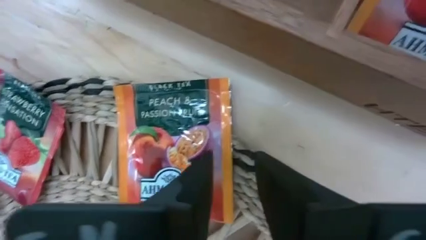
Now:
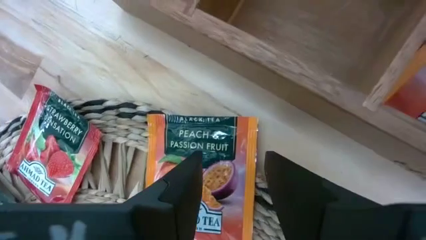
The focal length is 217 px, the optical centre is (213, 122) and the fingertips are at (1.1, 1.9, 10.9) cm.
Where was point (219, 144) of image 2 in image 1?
[192, 109]
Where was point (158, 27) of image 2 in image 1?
out of view
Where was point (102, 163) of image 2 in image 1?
[71, 145]
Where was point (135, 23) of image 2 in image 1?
out of view
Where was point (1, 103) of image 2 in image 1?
out of view
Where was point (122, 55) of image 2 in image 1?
[83, 29]
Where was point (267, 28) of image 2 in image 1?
out of view
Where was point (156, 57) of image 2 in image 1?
[119, 27]
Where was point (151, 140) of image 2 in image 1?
[120, 113]
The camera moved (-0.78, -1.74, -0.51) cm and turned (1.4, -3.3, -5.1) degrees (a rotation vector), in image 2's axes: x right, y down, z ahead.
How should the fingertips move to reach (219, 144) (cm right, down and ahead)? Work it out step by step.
Match in image 1: (192, 109)
Lens distortion: small
Without the rotation = (192, 109) rotated by (-1.4, 3.3, 5.1) degrees = (206, 113)
Shift in y = 113 - 144 = -31 px
Pixels from centre = 113 - 122 = -9 px
Depth = (focal length * move down - pixels from centre * move ahead) / shift = (217 * (-1.74) - (-9) * (-0.51)) / (-31) = (-377.58 - 4.59) / (-31) = -382.17 / (-31) = 12.3 cm
Right of the camera = (x - centre x) * depth / focal length = (219 - 213) * 12.3 / 217 = 0.3 cm
Down from the camera = (y - centre y) * depth / focal length = (144 - 122) * 12.3 / 217 = 1.2 cm
Offset = (right, down, depth) - fingertips = (0.3, 1.2, 12.3) - (1.1, 1.9, 10.9) = (-0.8, -0.7, 1.4) cm
Between the fingers? no
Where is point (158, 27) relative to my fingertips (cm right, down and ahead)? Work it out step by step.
Match in image 1: out of view, so can't triangulate
Depth ≈ 14.7 cm
Right of the camera = (x - centre x) * depth / focal length = (158 - 213) * 14.7 / 217 = -3.7 cm
Down from the camera = (y - centre y) * depth / focal length = (27 - 122) * 14.7 / 217 = -6.4 cm
Offset = (right, down, depth) - fingertips = (-3.7, -6.4, 14.7) - (1.1, 1.9, 10.9) = (-4.8, -8.3, 3.8) cm
Between the fingers? no
